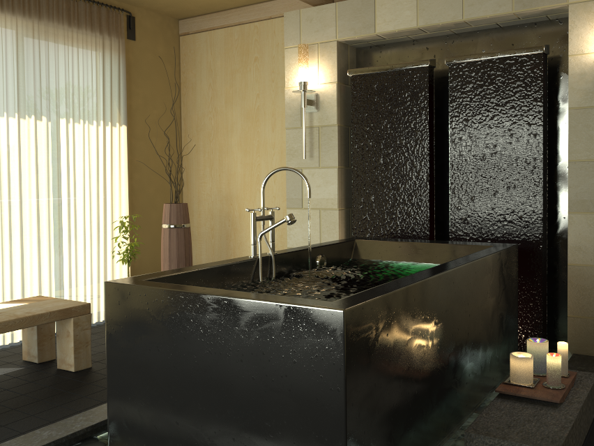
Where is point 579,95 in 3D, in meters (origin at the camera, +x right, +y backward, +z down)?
(1.66, -3.64, -0.75)

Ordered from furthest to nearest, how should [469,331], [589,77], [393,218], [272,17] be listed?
[272,17] → [393,218] → [589,77] → [469,331]

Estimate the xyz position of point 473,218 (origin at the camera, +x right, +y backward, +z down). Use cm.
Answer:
(115, -404, -3)

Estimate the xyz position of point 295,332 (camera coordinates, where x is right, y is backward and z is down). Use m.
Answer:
(0.00, -1.95, 0.34)

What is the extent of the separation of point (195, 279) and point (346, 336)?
3.47 feet

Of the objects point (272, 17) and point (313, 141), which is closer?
point (313, 141)

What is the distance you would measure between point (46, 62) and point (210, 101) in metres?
1.51

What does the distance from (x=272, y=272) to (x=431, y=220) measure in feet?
4.88

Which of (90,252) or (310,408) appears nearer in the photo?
(310,408)

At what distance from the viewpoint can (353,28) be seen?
4401mm

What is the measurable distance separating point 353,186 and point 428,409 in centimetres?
228

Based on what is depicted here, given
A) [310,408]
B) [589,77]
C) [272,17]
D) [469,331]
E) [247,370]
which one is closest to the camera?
[310,408]

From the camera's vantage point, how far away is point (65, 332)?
3747 mm

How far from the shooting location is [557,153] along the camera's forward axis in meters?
4.01

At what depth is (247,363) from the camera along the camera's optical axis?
2.06m

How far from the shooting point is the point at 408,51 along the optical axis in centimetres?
451

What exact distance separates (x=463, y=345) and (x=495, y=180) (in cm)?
150

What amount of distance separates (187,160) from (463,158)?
2.73m

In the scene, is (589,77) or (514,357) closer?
(514,357)

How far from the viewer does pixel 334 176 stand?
4557mm

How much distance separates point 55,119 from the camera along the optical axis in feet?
15.1

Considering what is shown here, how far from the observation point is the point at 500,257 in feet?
10.9

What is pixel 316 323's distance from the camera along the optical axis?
1902mm
